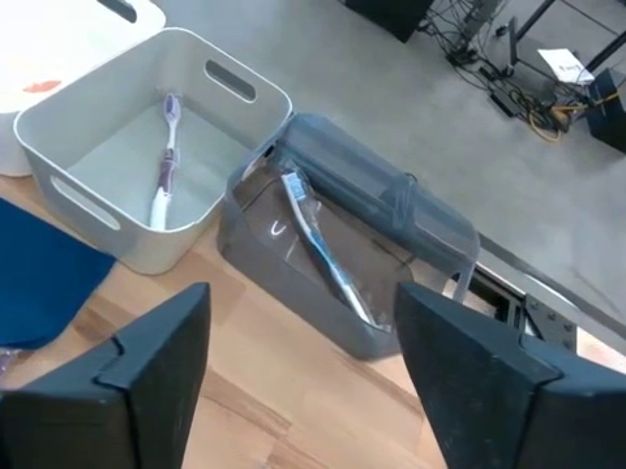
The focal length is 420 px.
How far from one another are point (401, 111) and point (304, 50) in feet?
1.952

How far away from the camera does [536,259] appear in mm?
2006

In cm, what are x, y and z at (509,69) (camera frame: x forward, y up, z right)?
(279.7, 104.7, 123.6)

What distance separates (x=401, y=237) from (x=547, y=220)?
206.8 cm

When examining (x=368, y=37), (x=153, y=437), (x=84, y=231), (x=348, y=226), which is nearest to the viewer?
(x=153, y=437)

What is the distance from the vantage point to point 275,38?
7.147 ft

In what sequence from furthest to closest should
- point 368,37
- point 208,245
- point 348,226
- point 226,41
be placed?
1. point 368,37
2. point 226,41
3. point 348,226
4. point 208,245

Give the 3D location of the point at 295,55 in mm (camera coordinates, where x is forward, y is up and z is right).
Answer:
(2157, 913, -93)

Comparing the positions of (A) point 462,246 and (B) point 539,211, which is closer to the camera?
(A) point 462,246

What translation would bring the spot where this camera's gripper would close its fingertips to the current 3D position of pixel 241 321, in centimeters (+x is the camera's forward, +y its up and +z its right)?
(22.8, -5.1, -5.8)

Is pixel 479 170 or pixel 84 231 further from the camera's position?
pixel 479 170

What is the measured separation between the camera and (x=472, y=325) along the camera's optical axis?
0.269 feet

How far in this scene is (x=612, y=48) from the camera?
2784 millimetres

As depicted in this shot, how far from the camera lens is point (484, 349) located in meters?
0.073

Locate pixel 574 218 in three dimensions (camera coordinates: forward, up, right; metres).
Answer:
(2.303, 0.084, 1.336)

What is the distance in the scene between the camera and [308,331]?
35.7 centimetres

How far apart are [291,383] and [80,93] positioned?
10.81 inches

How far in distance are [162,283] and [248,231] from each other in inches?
3.25

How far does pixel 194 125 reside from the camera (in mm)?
421

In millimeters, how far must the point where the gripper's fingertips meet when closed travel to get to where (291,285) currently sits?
224

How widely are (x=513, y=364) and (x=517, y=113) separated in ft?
9.568

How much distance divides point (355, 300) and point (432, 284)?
0.327ft

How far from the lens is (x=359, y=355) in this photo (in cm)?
35.3

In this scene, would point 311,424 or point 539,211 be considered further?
point 539,211

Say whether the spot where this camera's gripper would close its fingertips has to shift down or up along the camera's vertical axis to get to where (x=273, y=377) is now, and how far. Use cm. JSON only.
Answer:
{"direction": "down", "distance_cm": 9.1}

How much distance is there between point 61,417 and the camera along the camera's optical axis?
41 millimetres

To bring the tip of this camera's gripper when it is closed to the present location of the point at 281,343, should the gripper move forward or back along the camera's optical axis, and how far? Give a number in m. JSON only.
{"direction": "forward", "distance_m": 0.232}
